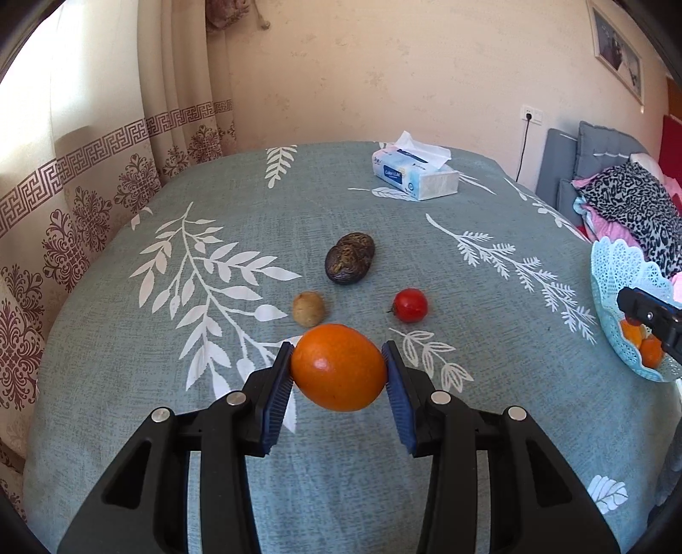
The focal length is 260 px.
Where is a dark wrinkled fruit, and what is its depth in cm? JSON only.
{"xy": [346, 266], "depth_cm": 23.2}
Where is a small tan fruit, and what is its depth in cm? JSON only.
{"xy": [309, 304], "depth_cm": 20.1}
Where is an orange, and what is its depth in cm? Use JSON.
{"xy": [337, 368], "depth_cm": 9.7}
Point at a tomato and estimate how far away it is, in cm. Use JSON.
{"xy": [410, 304], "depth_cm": 20.2}
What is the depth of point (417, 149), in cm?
38.7
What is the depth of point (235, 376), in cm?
17.6
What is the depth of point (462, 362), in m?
0.181
